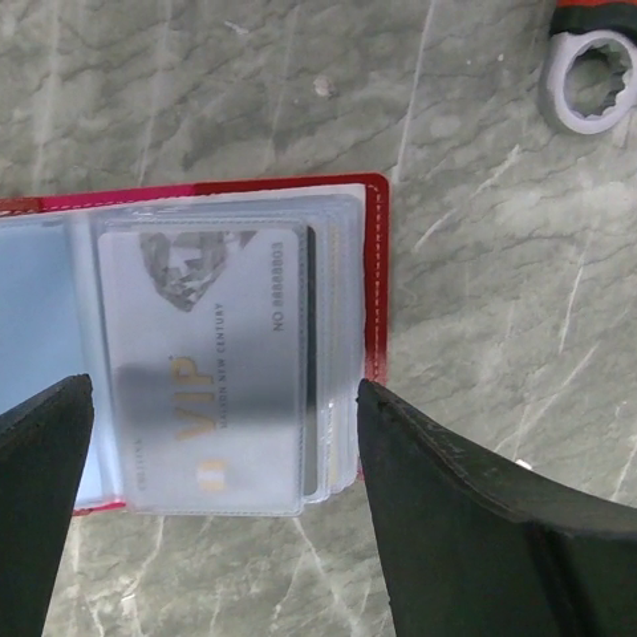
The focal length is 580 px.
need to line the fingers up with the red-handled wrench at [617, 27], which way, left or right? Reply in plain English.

To bring the tool in line with the red-handled wrench at [617, 27], nudge it right.

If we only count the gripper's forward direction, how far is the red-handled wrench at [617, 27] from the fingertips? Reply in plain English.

To be level with the red-handled wrench at [617, 27], the gripper must still advance 8.8 cm.

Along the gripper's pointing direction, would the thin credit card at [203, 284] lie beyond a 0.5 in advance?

Yep.

